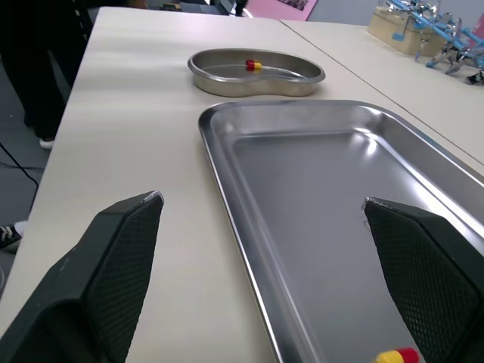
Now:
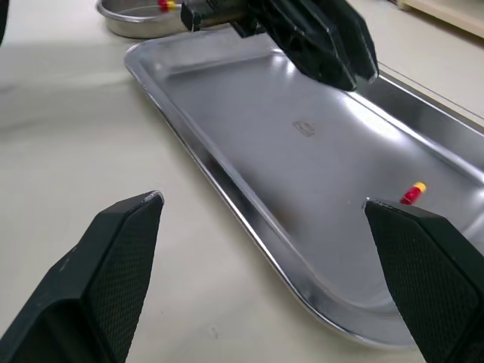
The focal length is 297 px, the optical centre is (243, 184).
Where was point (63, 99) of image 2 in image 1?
[131, 147]
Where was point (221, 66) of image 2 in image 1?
[296, 136]
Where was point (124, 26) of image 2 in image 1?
[208, 82]
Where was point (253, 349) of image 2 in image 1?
out of view
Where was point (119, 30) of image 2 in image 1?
[204, 86]
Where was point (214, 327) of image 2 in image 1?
out of view
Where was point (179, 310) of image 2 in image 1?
out of view
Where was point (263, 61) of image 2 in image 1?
[342, 138]
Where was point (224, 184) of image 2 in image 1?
[269, 299]
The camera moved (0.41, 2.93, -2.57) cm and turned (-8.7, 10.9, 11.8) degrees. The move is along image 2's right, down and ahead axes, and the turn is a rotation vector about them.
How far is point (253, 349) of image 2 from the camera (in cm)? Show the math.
Match in image 1: out of view, so can't triangulate
Depth by eye ≈ 12.9 cm
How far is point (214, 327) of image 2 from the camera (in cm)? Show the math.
Match in image 1: out of view, so can't triangulate
Depth by eye ≈ 13.4 cm
